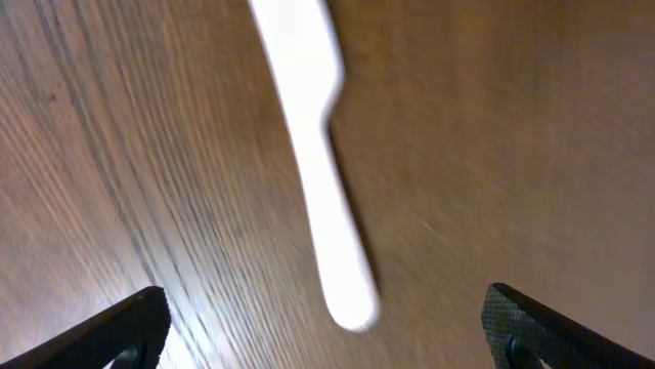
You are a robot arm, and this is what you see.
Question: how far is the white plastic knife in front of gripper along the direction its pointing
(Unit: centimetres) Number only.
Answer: 5.2

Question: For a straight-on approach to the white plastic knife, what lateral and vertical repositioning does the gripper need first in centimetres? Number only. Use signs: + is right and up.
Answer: -1.1, +7.2

